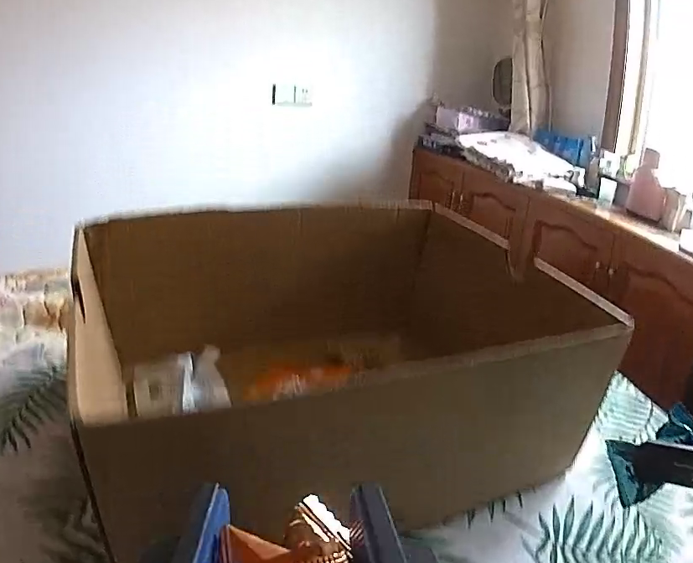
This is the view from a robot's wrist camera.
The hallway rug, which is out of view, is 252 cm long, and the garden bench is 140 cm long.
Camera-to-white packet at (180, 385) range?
13.0 inches
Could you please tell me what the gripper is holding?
A shiny orange-brown wrapper or packet
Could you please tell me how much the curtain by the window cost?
I'm sorry, but the photo can't show what the curtain cost.
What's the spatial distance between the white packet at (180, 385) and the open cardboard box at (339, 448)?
6.7 inches
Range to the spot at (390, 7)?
78.7 inches
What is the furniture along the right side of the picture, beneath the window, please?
Wooden cabinets
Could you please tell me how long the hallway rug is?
The hallway rug is 252 cm long.
